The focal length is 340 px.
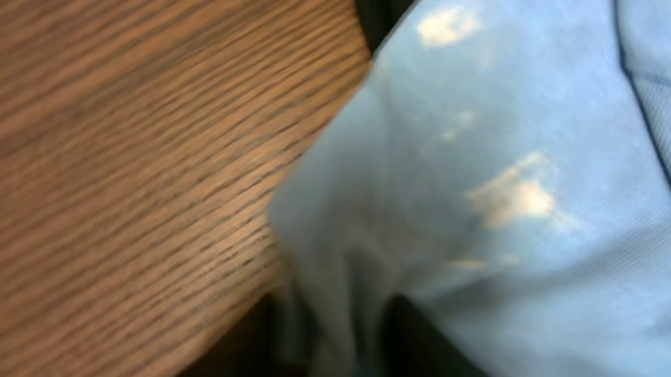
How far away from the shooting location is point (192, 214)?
102mm

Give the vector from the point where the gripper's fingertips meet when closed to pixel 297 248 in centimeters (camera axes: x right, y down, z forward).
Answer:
(-1.0, -1.7, 0.1)

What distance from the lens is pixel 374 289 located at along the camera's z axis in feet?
0.306

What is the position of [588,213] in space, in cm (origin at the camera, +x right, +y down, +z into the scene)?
(7.1, 0.7, 9.3)

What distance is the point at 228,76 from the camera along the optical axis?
0.106 meters

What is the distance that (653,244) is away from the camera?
0.094 meters

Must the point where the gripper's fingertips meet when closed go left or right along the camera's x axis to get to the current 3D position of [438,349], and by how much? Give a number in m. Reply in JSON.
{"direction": "right", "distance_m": 0.020}

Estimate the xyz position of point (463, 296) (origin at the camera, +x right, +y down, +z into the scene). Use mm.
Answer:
(36, 30, 93)

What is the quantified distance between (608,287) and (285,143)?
0.323ft

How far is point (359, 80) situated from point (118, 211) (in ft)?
0.273

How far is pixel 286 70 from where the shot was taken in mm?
106

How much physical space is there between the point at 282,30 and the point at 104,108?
0.199 ft

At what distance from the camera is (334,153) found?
98mm

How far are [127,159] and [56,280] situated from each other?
0.134 ft

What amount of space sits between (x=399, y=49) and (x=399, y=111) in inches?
0.70

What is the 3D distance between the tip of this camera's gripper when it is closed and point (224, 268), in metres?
0.033

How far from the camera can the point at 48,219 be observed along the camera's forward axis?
102mm

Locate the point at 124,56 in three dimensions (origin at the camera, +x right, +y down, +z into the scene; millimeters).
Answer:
(-66, -42, 107)

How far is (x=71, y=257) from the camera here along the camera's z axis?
10.0 cm

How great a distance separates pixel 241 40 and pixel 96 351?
0.103m

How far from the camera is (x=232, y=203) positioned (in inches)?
4.00
